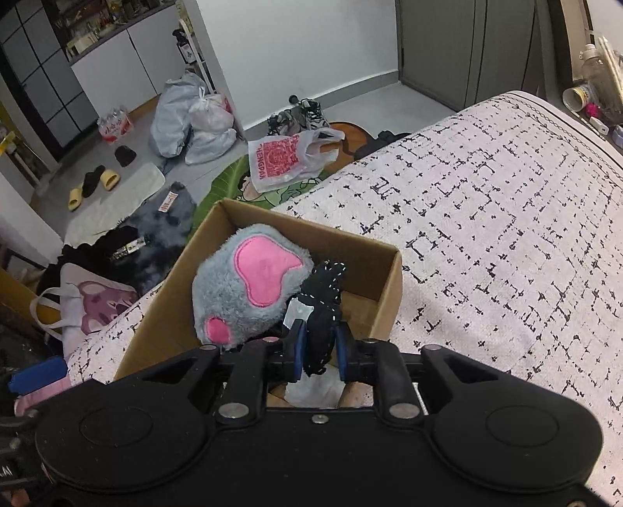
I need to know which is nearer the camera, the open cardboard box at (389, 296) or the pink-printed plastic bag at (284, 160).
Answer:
The open cardboard box
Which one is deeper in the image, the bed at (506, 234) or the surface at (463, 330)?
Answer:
The bed at (506, 234)
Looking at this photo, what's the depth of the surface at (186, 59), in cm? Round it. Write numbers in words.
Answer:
One hundred five centimetres
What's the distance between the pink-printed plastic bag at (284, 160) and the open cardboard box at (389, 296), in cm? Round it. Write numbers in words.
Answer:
Ninety-four centimetres
